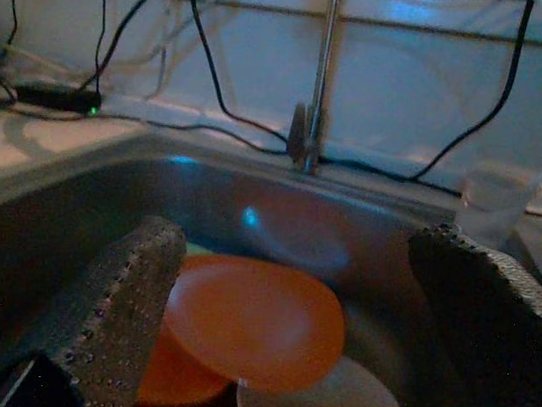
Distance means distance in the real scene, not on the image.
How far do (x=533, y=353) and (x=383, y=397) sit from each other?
37.5 centimetres

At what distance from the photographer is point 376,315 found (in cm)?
44.2

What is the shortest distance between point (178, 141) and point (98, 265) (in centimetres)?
49.8

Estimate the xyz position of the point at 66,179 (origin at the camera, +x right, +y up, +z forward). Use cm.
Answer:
(-23.8, 2.8, 40.8)

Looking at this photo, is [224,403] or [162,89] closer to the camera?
[224,403]

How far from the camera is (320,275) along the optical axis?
1.577ft

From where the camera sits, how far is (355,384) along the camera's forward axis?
392mm

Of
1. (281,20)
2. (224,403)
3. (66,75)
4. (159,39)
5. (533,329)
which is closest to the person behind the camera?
(533,329)

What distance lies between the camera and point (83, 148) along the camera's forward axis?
48.2cm

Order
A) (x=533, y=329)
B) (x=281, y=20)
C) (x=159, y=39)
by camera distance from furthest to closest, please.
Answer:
1. (x=159, y=39)
2. (x=281, y=20)
3. (x=533, y=329)

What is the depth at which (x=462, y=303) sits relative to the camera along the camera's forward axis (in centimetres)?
7.9

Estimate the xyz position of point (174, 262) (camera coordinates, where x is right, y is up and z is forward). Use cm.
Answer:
(-2.5, -1.5, 9.2)

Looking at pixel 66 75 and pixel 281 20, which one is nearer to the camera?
pixel 281 20

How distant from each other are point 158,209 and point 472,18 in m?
0.456

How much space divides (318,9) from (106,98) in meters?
0.410

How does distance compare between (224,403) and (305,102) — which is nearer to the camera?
(224,403)

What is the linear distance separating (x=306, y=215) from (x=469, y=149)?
22.7cm

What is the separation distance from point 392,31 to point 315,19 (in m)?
0.095

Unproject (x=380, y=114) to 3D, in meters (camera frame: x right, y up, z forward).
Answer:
(0.148, 0.120, 0.474)

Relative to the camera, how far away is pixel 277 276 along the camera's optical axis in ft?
1.589

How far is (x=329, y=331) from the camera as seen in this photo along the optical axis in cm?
42.2

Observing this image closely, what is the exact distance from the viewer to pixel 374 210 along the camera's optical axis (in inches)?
16.79

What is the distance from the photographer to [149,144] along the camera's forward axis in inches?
20.45
